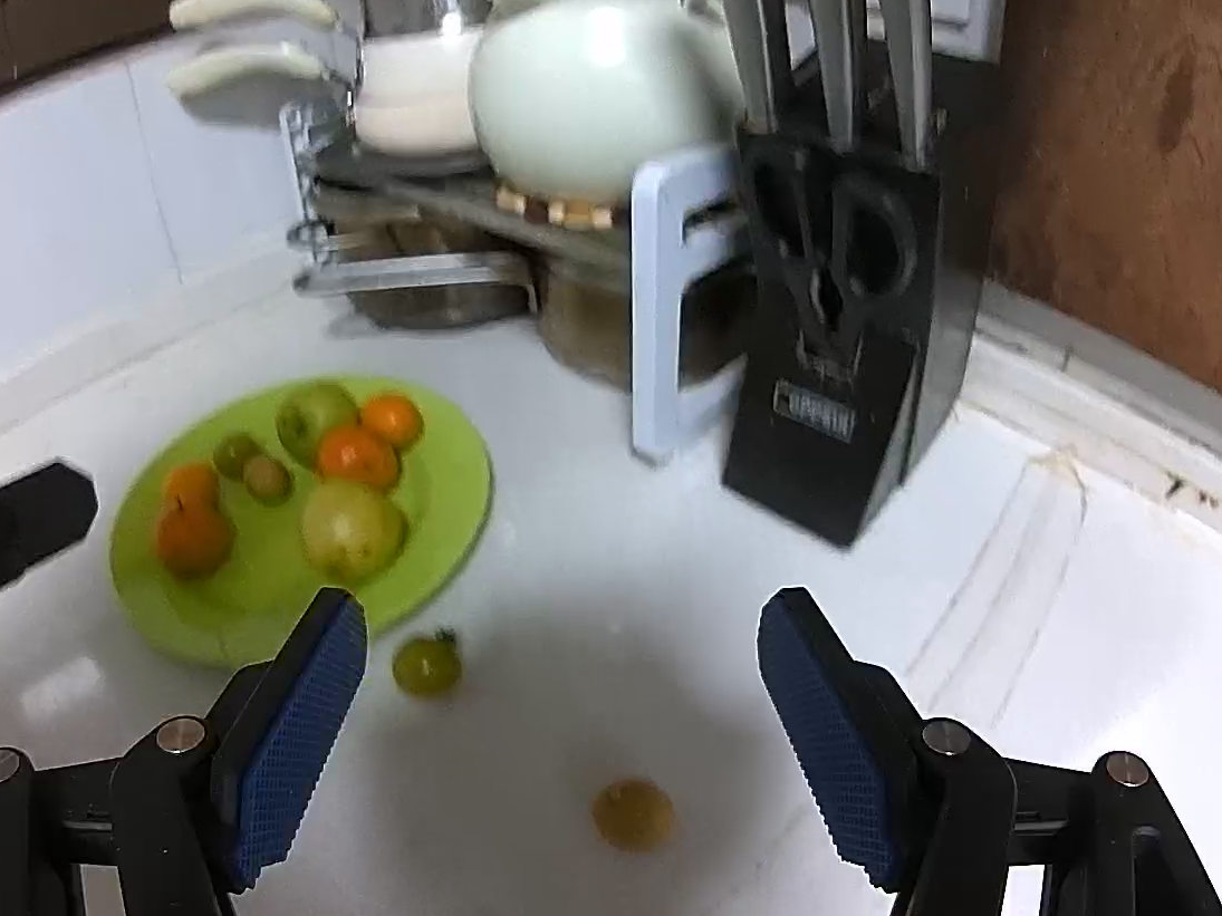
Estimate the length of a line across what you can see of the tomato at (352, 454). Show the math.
Actual size ≈ 4.3 cm
Edges: (319, 446), (399, 465)
Size in pixels = √((399 - 319)² + (465 - 446)²) = 82 px
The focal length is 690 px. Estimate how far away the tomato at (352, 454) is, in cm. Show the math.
Depth = focal length × actual size / size in pixels = 690 × 4.3 / 82 = 36.2 cm
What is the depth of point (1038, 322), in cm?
35.9
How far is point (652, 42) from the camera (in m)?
0.280
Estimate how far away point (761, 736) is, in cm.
24.2
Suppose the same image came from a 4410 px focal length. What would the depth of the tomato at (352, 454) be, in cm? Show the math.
Depth = focal length × actual size / size in pixels = 4410 × 4.3 / 82 = 231.3 cm
